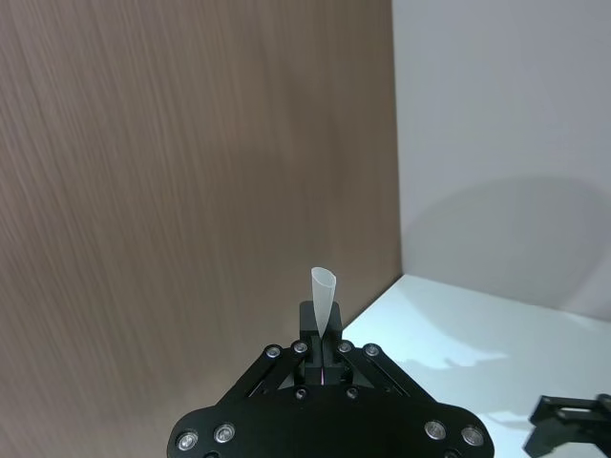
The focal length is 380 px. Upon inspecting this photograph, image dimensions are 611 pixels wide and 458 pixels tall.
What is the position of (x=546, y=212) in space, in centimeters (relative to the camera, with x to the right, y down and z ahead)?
(39.6, -3.1, 60.9)

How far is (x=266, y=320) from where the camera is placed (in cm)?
52.6

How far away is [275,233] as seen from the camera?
1.676 ft

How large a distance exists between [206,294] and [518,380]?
0.447m

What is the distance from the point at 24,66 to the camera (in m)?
0.278

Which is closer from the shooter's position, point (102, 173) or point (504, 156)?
point (102, 173)

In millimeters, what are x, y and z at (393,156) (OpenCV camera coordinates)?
(171, -144, 721)

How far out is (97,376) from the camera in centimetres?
35.6

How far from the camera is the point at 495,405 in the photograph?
1.604 ft

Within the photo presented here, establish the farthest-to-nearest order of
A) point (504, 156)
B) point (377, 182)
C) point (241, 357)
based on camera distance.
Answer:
1. point (377, 182)
2. point (504, 156)
3. point (241, 357)

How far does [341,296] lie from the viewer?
2.182 ft

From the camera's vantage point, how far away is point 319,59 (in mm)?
518

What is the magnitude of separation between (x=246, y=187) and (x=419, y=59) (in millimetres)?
395

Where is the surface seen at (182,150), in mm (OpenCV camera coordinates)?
(-125, -83, 386)

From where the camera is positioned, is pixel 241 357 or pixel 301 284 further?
pixel 301 284

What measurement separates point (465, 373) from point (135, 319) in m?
0.457

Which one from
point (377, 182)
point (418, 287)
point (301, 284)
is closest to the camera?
point (301, 284)

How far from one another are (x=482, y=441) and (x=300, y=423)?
0.059 metres

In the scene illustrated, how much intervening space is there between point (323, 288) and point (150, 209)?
0.861ft

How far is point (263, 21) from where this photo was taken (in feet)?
1.431

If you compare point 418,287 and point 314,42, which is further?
point 418,287

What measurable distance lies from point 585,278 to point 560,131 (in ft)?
0.821

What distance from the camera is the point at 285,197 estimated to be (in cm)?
51.6
